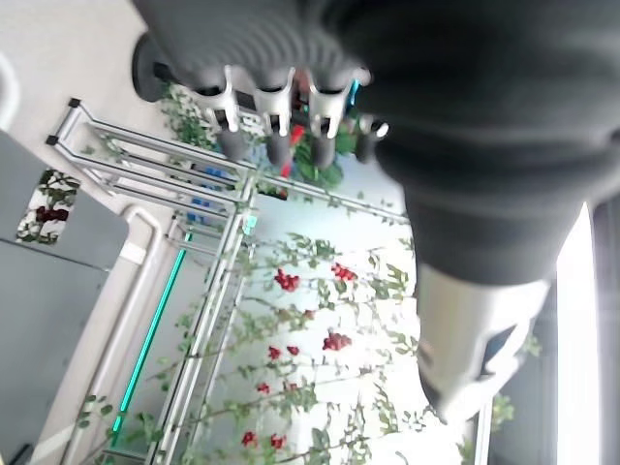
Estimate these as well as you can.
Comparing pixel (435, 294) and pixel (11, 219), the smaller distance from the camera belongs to pixel (435, 294).
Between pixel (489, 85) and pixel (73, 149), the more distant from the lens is pixel (73, 149).
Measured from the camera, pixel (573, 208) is 6.2 cm away.
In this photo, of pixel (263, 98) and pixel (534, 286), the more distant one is pixel (263, 98).
